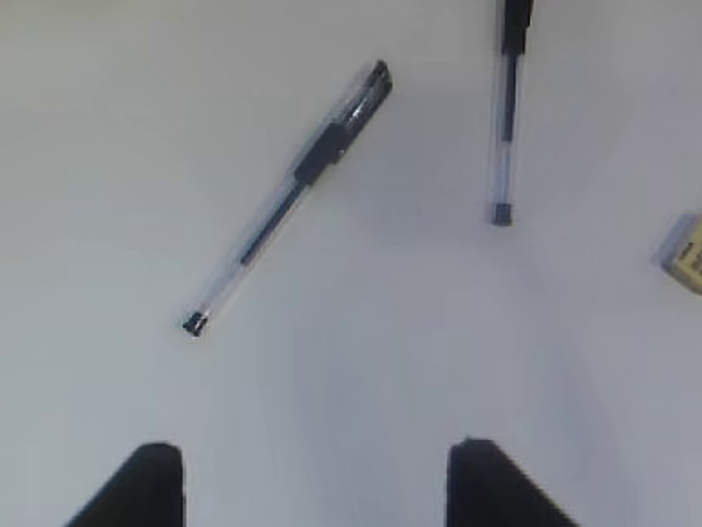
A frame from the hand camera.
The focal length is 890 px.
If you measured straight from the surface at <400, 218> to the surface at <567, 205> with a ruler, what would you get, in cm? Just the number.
7.8
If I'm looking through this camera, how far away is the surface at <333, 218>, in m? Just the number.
0.395
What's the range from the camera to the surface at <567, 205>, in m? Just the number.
0.413
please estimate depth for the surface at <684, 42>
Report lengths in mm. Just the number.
441
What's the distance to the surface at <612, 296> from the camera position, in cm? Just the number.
40.7
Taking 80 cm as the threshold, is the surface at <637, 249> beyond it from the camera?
No.
